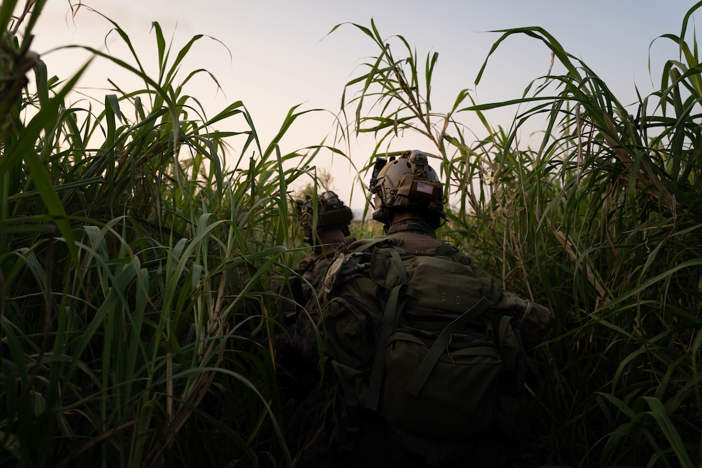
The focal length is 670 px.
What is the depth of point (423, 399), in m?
1.792
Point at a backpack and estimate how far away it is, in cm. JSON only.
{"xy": [419, 348], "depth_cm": 183.7}
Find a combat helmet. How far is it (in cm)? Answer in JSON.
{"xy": [407, 188], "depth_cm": 233.2}
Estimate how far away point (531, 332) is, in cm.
197.6
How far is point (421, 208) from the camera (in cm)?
237.1
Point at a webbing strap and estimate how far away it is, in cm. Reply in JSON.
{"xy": [388, 330], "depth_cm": 189.8}
